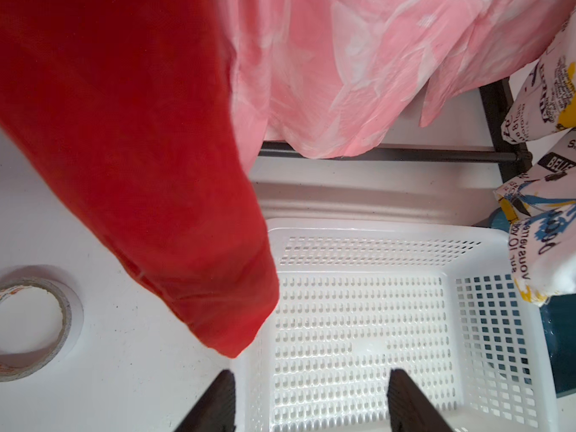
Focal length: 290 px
Input: From the camera, how far is the white basket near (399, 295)?
Output: 0.410 m
Input: If the gripper were to line up with the white basket, would it shift left or right?
Output: right
